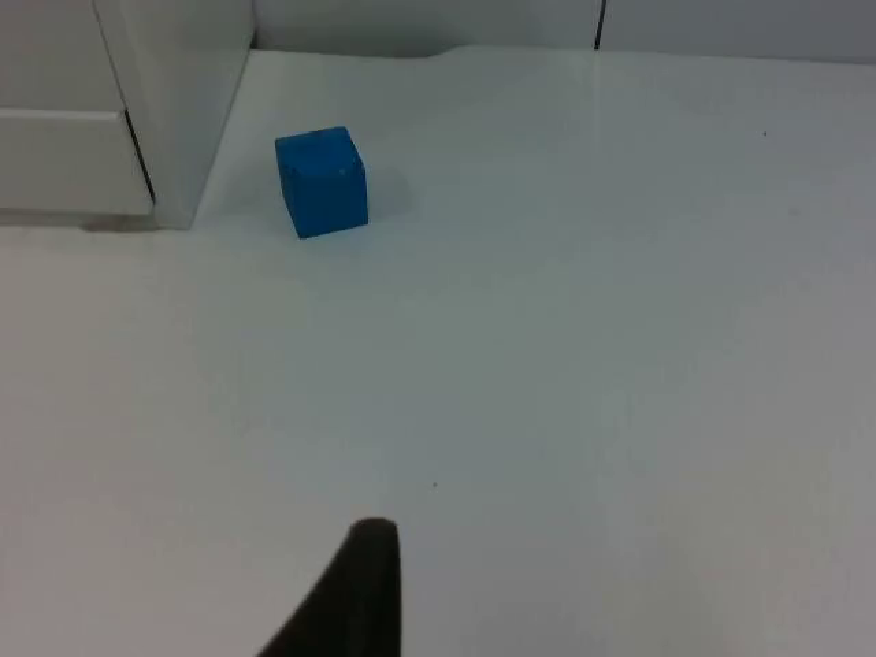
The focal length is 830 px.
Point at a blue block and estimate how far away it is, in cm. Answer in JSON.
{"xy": [320, 164], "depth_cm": 52.8}
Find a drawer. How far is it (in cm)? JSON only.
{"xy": [65, 160], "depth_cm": 51.0}
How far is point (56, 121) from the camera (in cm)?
48.8
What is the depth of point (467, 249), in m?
0.550
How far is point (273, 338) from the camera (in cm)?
49.7
